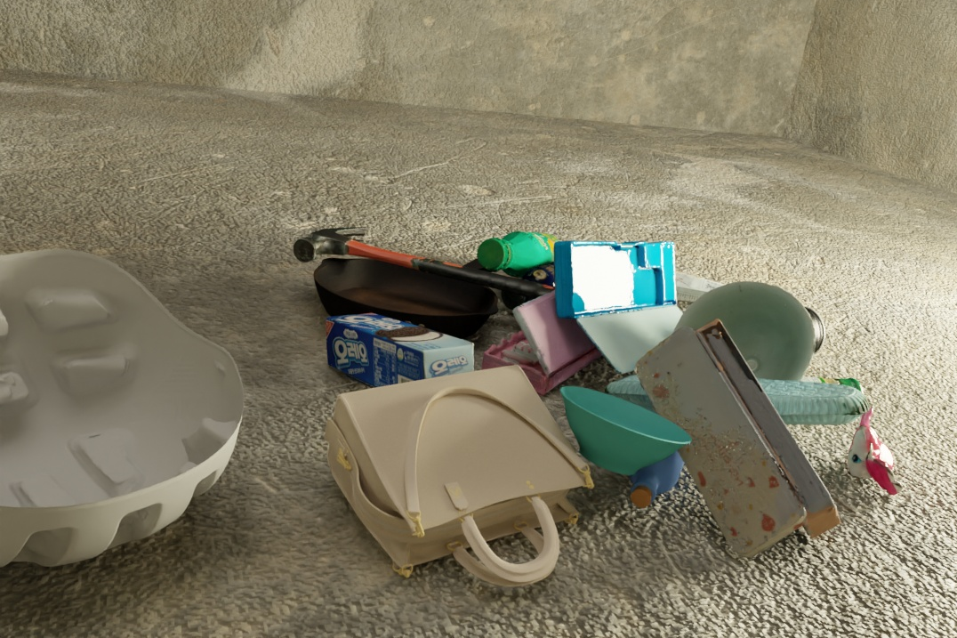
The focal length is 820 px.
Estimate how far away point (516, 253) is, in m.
1.163
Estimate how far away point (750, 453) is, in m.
0.708
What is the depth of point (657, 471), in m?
0.736
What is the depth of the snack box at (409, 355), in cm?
82.1
